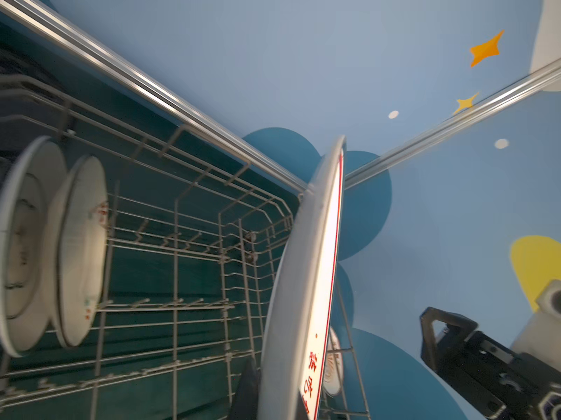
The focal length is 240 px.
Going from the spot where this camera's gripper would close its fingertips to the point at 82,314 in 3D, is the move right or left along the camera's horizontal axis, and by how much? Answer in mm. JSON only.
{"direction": "left", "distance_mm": 232}

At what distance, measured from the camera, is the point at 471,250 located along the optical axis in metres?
0.65

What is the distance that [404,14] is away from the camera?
0.48 metres

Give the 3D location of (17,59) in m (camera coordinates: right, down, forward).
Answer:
(-0.412, -0.221, 0.364)

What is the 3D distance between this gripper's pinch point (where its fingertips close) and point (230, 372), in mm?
444

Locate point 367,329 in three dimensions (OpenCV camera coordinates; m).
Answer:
(0.275, 0.358, 0.745)

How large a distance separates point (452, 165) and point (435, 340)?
2.078 feet

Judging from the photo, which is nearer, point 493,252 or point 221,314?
point 221,314

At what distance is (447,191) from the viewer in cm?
71.7

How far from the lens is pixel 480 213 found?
0.66m

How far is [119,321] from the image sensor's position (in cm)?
33.3

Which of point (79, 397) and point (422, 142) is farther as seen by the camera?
point (422, 142)

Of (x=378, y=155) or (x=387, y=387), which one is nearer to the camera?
(x=387, y=387)

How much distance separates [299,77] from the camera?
548mm

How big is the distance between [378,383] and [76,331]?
2.547 feet

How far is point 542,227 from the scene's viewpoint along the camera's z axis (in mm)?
584

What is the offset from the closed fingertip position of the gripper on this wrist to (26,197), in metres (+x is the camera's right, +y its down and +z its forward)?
(-0.200, -0.070, 0.091)

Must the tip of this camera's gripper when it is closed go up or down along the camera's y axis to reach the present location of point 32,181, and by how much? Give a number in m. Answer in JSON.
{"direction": "up", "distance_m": 0.083}

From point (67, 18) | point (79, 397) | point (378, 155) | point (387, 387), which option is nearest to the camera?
point (79, 397)

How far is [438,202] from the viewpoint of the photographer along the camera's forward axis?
2.372 feet

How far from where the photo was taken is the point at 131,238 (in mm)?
394

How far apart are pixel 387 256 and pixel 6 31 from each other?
96.3 centimetres

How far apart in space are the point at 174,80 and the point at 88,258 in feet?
1.25

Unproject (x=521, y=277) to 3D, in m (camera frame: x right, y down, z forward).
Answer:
(0.557, 0.148, 0.578)

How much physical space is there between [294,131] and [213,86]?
0.793 ft

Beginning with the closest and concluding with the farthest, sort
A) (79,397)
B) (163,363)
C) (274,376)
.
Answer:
(274,376), (79,397), (163,363)

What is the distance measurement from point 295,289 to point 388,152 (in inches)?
33.32
